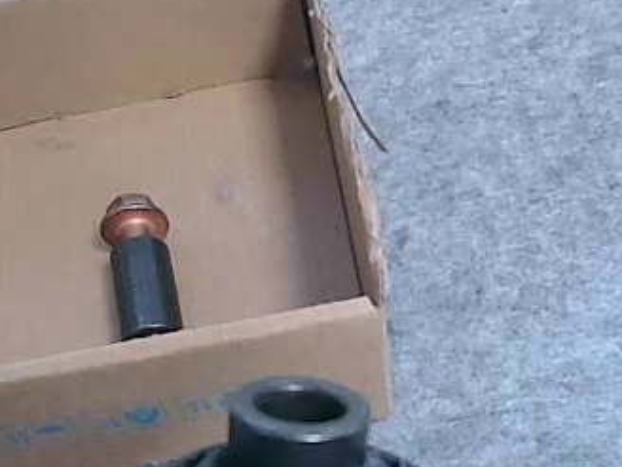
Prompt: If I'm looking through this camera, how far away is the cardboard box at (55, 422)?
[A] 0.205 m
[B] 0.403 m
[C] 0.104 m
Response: A

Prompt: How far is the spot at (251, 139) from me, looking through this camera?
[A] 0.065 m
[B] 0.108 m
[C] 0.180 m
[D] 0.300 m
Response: D

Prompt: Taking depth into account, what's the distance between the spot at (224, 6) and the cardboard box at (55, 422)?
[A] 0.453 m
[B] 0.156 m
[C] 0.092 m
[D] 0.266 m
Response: B

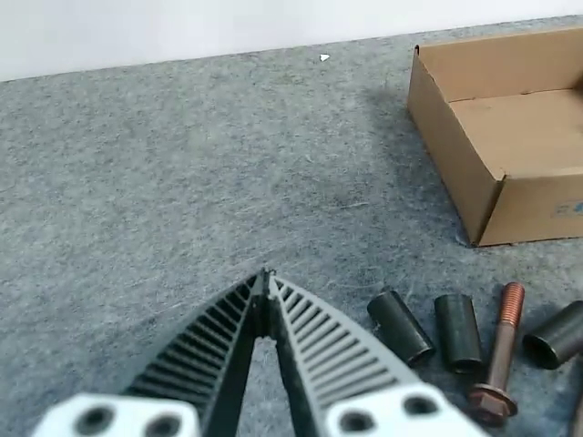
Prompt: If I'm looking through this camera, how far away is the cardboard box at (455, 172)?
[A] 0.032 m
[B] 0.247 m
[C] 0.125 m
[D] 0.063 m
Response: B

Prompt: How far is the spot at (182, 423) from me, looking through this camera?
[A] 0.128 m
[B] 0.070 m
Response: B

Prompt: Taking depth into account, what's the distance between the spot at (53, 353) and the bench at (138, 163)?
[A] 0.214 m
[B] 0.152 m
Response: B

